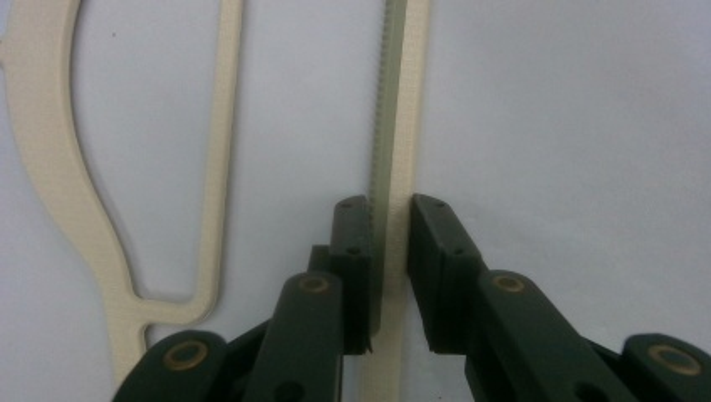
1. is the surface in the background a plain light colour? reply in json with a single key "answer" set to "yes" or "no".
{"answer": "yes"}
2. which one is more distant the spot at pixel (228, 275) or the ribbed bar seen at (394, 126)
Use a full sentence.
Given the spot at pixel (228, 275) and the ribbed bar seen at (394, 126), the farther one from the lens is the spot at pixel (228, 275).
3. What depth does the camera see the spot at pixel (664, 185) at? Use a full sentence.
From the look of it, the spot at pixel (664, 185) is 10.8 cm from the camera.
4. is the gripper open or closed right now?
it's mostly closed, with its fingers on either side of a thin strip.
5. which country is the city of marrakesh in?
marrakesh is in morocco.
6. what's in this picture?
a dark robot gripper has its fingers around a thin beige strip with a greenish toothed edge, next to a curved beige frame on a pale surface.
